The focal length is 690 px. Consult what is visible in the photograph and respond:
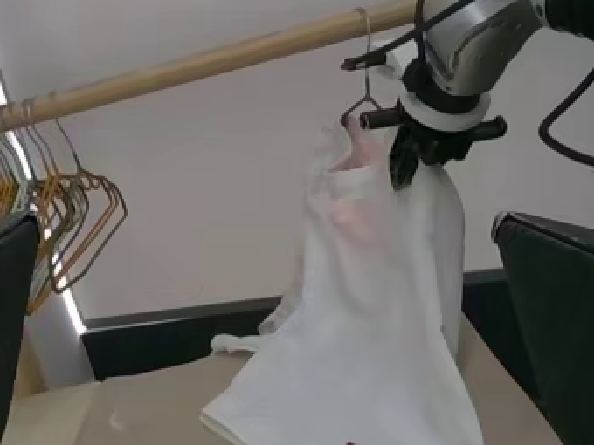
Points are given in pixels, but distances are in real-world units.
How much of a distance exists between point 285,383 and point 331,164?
21.5cm

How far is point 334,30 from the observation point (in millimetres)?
720

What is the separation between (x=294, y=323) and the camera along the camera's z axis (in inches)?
27.32

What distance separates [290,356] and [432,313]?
16.5cm

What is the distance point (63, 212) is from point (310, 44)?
0.348 m

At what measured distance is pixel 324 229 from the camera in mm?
677

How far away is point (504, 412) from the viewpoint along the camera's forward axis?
1.749 feet

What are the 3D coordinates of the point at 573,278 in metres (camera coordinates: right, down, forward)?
(0.034, 0.007, 0.091)

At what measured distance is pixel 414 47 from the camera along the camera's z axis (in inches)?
21.06

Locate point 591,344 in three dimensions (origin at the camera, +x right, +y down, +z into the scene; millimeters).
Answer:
(35, 15, 87)

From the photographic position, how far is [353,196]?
64.8 cm

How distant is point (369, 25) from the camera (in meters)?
0.708

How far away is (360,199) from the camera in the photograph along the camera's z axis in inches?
25.26

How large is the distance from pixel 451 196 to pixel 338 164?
0.121 metres

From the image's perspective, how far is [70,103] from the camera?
2.344 feet

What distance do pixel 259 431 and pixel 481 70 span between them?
33.4cm

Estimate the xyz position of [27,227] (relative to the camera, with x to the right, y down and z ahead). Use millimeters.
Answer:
(-38, 1, 93)
